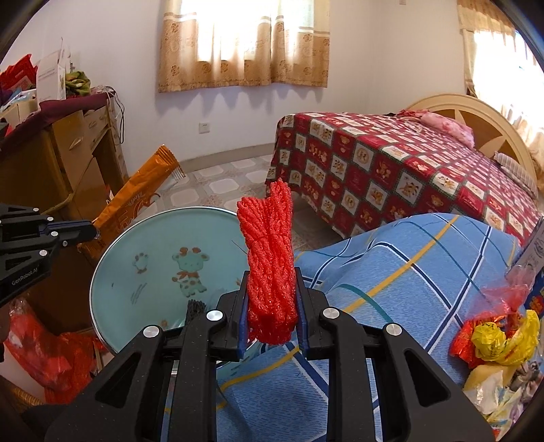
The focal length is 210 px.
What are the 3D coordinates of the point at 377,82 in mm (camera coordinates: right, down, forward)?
(1413, -1836, 2016)

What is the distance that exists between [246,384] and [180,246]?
23.0 cm

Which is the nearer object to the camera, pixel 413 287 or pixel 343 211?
pixel 413 287

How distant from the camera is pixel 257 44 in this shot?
116.8cm

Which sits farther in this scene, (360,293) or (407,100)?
(407,100)

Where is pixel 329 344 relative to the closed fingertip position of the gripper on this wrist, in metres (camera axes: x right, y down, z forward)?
(0.020, 0.006, -0.067)

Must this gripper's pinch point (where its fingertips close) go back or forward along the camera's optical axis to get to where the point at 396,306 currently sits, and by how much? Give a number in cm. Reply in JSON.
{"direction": "forward", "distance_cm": 2.2}

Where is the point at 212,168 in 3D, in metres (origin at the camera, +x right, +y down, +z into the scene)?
(-0.474, -0.461, 1.683)

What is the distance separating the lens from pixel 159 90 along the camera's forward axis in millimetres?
1069

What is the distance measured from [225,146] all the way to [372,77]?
212.2cm

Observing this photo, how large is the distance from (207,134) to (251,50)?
0.78m

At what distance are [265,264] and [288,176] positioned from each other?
1.00 meters

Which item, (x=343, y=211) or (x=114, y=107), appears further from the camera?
(x=114, y=107)

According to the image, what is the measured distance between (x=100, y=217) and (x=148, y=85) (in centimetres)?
145.0

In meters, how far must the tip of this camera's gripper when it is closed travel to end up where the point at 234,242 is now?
0.16

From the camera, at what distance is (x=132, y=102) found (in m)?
1.04

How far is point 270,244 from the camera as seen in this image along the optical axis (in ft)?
0.39

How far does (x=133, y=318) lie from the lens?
0.743 ft

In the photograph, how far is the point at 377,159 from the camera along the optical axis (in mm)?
597

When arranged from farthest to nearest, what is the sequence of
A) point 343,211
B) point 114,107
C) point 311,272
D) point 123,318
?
1. point 114,107
2. point 343,211
3. point 311,272
4. point 123,318

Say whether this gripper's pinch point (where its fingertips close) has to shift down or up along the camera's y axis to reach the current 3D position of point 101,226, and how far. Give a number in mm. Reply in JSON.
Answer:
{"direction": "up", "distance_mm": 33}

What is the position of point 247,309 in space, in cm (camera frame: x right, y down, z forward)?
(-1.0, 3.8, 8.6)

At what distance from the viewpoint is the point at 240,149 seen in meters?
1.77

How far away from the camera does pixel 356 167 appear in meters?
0.69

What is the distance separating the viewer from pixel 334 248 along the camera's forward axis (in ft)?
1.50

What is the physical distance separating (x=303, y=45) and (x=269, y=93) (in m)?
0.59

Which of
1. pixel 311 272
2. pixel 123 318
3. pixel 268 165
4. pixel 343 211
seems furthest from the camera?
pixel 268 165
